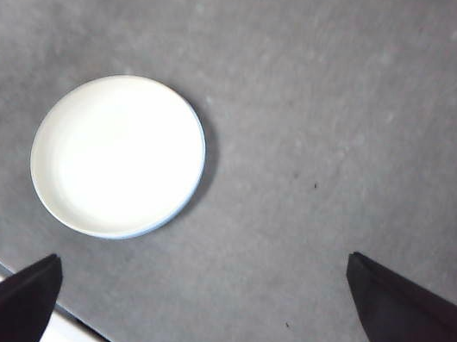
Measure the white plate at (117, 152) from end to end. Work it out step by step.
Physical size ≈ 20.9 cm
Endpoints: (38, 130), (198, 183)
Size in the image = √((198 - 38)² + (183 - 130)²) = 169 px
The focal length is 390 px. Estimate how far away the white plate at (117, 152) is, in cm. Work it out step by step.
Depth = focal length × physical size / size in the image = 390 × 20.9 / 169 = 48.2 cm
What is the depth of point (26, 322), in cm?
10.3
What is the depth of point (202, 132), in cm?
45.4
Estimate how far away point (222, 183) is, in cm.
45.2
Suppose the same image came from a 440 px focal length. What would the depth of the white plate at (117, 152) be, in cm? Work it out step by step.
Depth = focal length × physical size / size in the image = 440 × 20.9 / 169 = 54.4 cm
